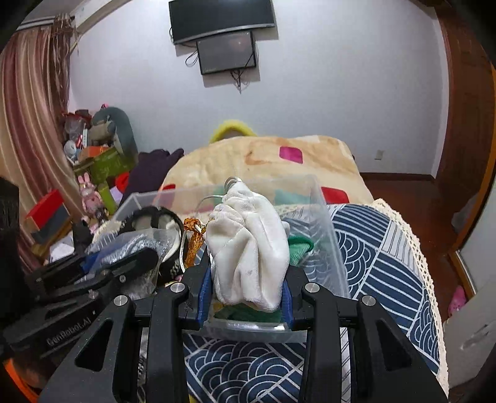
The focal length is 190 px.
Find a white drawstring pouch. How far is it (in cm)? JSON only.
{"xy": [247, 234], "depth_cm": 9.4}
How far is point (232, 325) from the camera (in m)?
0.096
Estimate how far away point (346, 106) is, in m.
1.163
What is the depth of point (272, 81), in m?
1.146
